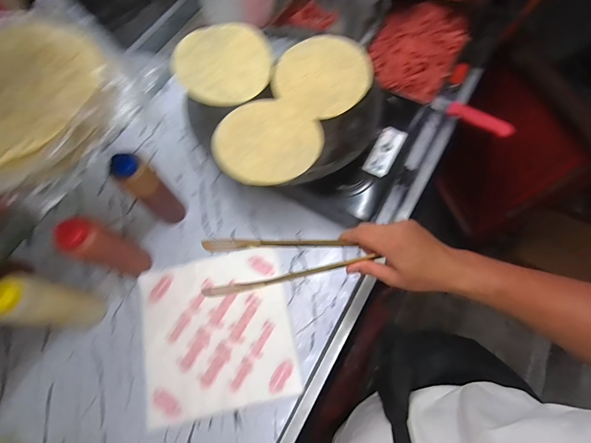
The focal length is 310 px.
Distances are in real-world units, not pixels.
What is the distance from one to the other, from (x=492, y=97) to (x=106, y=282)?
104.2 cm

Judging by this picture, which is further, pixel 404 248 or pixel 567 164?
pixel 567 164

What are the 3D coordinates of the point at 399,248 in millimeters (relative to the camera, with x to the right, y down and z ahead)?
(123, 32, 371)

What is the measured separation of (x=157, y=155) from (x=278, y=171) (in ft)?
1.090

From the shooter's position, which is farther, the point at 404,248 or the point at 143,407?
the point at 143,407

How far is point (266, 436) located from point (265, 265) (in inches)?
10.54

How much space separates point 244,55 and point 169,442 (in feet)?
2.190

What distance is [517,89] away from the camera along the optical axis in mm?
803

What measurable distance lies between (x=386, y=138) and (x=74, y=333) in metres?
0.655

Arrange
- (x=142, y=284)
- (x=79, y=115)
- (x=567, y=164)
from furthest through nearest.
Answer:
(x=567, y=164) > (x=142, y=284) > (x=79, y=115)

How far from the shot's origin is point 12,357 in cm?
54.7

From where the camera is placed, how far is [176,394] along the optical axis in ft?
1.671

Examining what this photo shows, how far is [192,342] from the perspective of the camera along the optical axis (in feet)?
1.765

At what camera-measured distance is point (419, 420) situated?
0.356 meters

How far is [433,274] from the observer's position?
1.204ft

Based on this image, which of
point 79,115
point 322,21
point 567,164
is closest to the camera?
point 79,115

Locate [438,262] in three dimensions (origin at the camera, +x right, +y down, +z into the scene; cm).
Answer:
(16.9, 4.9, 37.1)

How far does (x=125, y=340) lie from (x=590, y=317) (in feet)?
2.160

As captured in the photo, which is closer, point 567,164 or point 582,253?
point 567,164

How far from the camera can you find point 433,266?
0.369 meters

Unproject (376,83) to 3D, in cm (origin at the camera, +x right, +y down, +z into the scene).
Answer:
(14.5, -24.8, 56.1)

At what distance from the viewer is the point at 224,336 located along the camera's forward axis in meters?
0.538

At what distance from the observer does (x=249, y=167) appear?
494 mm
